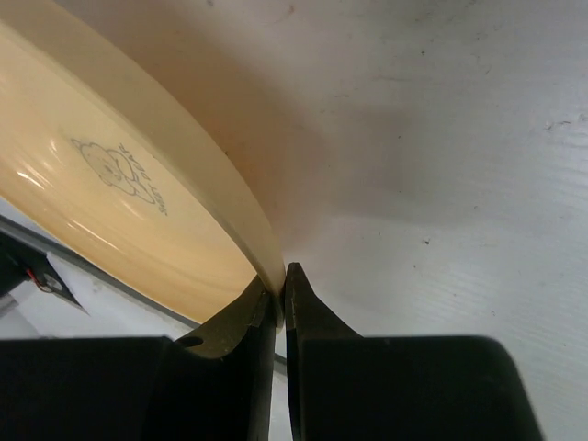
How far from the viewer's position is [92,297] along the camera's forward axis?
431mm

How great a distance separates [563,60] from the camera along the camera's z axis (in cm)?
8.4

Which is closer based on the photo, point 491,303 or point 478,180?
point 478,180

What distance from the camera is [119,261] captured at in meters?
0.228

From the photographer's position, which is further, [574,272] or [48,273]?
[48,273]

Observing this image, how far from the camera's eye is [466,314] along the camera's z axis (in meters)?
0.151

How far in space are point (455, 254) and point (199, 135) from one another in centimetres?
10.3

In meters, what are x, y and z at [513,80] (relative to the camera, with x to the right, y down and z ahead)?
(0.057, -0.037, 0.091)

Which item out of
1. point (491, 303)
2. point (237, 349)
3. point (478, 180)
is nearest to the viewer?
point (237, 349)

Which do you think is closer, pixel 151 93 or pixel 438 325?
pixel 151 93

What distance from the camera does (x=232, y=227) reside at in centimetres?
9.5

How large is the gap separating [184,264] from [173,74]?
109mm

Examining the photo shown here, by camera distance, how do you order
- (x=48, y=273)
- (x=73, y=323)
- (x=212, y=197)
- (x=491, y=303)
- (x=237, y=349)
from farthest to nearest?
(x=73, y=323), (x=48, y=273), (x=491, y=303), (x=212, y=197), (x=237, y=349)

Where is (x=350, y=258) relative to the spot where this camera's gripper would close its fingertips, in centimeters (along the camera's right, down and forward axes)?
(3.1, -0.2, 1.5)

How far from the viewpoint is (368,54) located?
0.343ft

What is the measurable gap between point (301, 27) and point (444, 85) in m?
0.046

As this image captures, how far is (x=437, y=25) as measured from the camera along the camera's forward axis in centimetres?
9.1

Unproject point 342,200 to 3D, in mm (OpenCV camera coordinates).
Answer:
(19, -9, 144)

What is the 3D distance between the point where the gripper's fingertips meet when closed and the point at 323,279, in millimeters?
41

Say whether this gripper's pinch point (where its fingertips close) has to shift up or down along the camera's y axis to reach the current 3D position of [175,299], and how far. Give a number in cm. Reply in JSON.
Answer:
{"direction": "down", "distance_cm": 2.9}

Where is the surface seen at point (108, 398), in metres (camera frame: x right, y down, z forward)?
(-0.015, 0.014, 0.028)

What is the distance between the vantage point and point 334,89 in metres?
0.116

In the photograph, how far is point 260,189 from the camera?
161 millimetres

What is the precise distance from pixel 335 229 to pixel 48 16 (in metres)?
0.118

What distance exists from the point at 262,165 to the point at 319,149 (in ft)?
0.097

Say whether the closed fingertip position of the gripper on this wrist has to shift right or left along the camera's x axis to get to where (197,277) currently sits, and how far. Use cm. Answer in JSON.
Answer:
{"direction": "left", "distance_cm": 5.2}
